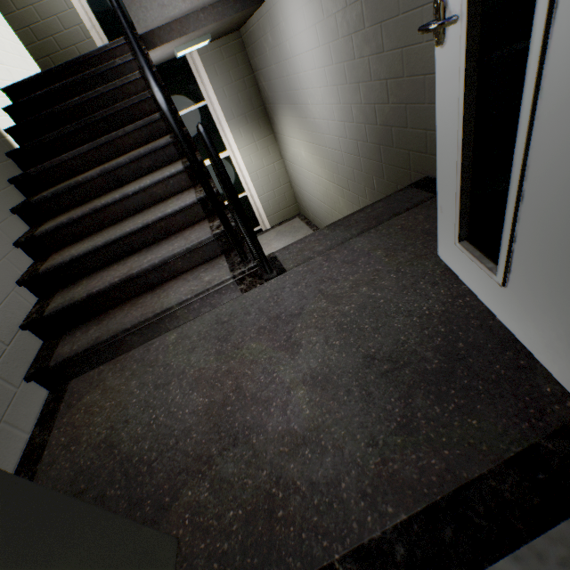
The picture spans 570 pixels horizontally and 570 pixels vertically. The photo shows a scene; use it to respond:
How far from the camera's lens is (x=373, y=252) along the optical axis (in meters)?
1.73

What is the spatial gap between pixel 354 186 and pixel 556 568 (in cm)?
338

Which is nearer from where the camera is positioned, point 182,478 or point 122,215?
point 182,478

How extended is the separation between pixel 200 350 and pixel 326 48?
2921mm

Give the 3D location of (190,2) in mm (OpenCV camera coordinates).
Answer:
(-971, -2895, 2918)

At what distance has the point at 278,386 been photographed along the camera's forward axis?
1251 millimetres

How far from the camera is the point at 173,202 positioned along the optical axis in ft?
6.94

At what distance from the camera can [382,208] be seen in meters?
2.08

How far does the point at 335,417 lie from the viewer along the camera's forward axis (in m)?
1.07

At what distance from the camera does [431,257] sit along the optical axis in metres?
1.53

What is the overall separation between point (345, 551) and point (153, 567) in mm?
541

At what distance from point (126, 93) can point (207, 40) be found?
6.00ft

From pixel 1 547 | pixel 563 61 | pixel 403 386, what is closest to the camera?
pixel 1 547

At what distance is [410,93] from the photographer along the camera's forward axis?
200 centimetres

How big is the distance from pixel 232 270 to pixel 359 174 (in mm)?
2168

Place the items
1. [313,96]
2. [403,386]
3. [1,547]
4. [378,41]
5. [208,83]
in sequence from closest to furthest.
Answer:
[1,547], [403,386], [378,41], [313,96], [208,83]

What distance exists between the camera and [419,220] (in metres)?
1.82

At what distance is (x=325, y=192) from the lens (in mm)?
4480

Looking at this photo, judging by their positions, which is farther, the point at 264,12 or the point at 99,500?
the point at 264,12

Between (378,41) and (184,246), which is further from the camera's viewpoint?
(378,41)

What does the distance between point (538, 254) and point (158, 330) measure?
73.2 inches

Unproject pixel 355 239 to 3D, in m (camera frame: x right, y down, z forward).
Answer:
(0.47, -0.31, 1.90)

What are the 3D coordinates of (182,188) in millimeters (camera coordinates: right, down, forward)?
(-814, -764, 2254)
